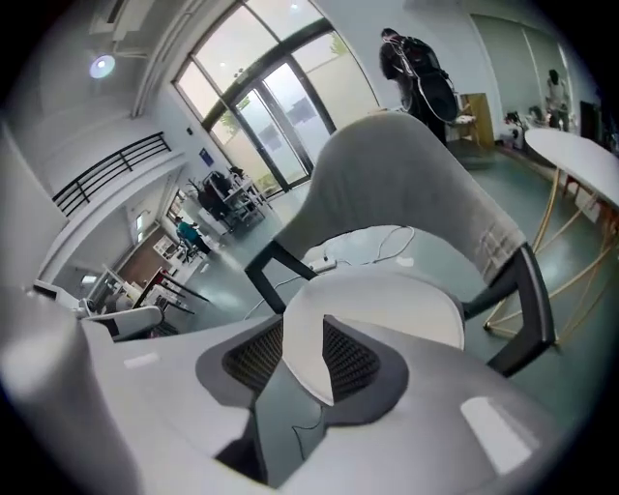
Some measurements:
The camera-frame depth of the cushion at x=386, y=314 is 25.6 cm.
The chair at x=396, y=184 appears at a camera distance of 26.4 cm.
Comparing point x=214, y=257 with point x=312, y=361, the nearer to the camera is point x=312, y=361.
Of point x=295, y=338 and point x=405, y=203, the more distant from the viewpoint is point x=295, y=338.
